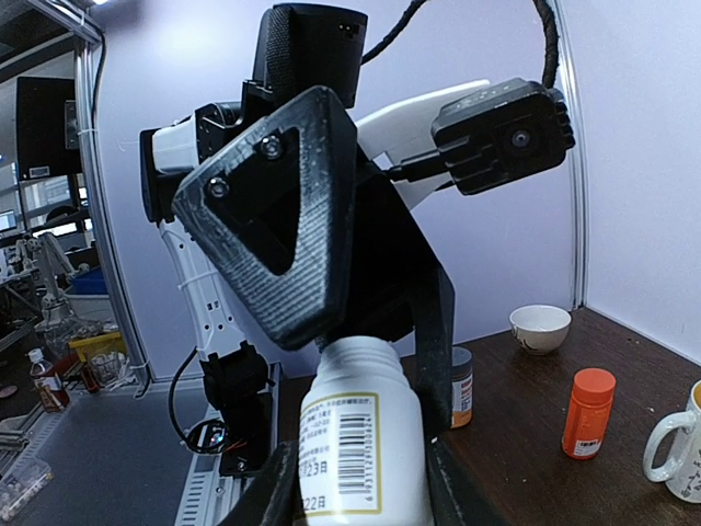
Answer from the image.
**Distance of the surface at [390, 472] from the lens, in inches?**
The camera is 2.7 in from the surface at [390, 472].

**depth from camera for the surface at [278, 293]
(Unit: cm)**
Maybe 7.8 cm.

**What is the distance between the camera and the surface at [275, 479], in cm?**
Approximately 7.4 cm.

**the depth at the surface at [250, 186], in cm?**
Estimated at 11.3 cm.

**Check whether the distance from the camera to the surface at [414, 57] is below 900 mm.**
Yes.

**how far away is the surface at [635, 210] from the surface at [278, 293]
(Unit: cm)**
79.0 cm or so.

